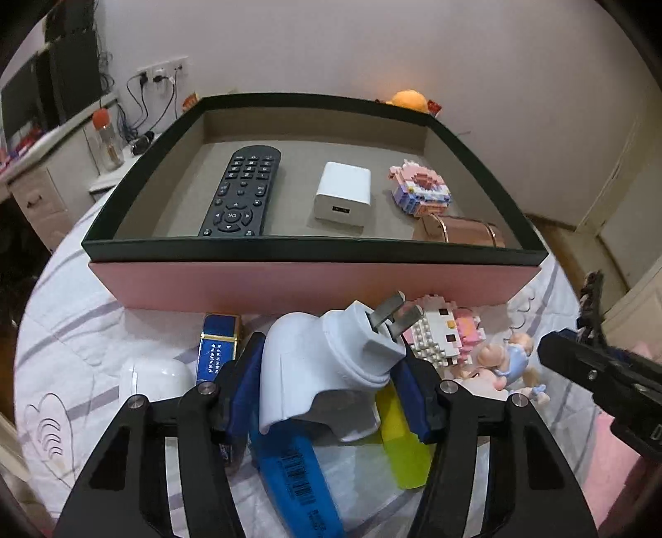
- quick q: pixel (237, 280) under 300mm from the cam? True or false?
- true
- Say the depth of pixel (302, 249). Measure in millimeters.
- 102mm
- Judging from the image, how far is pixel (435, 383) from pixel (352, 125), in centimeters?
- 28.1cm
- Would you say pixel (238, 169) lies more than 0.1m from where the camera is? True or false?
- true
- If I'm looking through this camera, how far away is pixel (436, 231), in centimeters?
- 13.6cm
